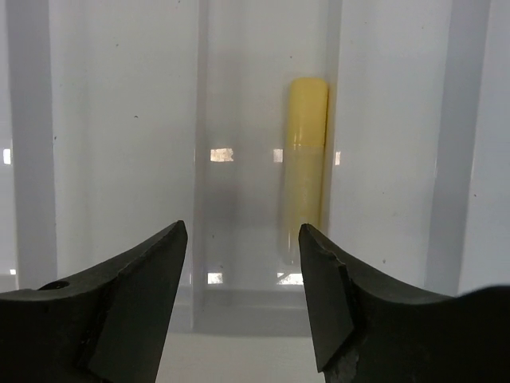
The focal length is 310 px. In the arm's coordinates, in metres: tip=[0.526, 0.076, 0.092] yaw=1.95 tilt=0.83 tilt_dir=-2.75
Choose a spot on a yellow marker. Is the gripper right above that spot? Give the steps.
Yellow marker: at (307, 167)
Spot straight below the gripper: (246, 215)
Error right in the picture ~ 0.037 m
Error up in the picture ~ 0.031 m
Picture right, in the arm's axes = (cos(yaw), sin(yaw)) = (cos(1.95), sin(1.95)) = (-0.370, 0.929)
Picture up, in the arm's axes = (-sin(yaw), cos(yaw)) = (-0.929, -0.370)
Move = error right * picture right + error up * picture up = 0.037 * (-0.370, 0.929) + 0.031 * (-0.929, -0.370) = (-0.042, 0.023) m
New position = tip + move = (0.526, 0.076) + (-0.042, 0.023) = (0.484, 0.099) m
Distance to move = sqrt((-0.042)**2 + 0.023**2) = 0.048 m
Lined up (within 0.02 m)? 0.048 >= 0.02, so no
